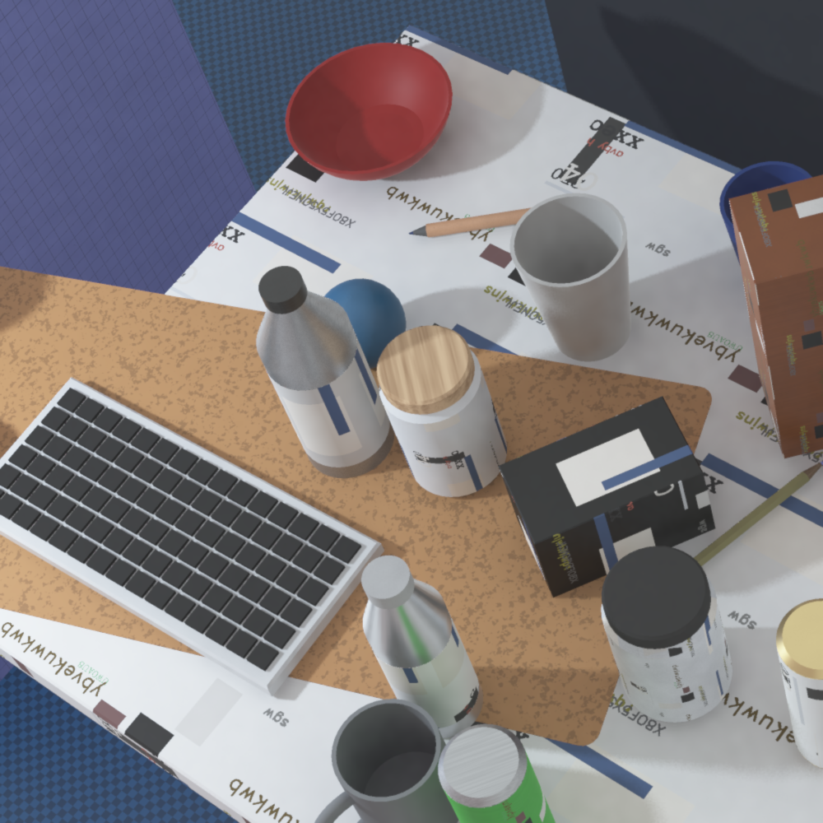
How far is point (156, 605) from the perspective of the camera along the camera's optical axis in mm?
1566

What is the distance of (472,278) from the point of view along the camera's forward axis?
1.687 meters

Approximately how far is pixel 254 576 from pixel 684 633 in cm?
34.1

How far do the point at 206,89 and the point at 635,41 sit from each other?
481mm

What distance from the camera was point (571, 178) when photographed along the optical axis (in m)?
1.720

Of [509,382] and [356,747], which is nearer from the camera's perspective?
[356,747]

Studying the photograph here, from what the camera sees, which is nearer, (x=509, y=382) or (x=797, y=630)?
(x=797, y=630)

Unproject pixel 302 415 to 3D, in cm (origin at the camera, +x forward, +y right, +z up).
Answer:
(154.9, -7.5, -0.3)

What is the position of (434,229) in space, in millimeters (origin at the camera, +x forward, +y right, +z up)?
(1709, 18, 138)

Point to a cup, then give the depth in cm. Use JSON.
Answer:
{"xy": [574, 254], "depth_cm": 161.4}

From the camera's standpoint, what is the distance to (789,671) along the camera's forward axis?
1313mm

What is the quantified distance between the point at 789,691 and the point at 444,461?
1.020ft

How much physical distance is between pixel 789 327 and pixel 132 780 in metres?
1.100

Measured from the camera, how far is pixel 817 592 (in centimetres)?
147.8

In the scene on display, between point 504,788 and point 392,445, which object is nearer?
point 504,788

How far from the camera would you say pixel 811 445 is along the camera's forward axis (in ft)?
5.021

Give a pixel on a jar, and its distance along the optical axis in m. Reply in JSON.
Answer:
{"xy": [441, 411], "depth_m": 1.496}

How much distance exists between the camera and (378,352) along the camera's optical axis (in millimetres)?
1621

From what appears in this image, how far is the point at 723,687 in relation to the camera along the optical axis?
1436mm
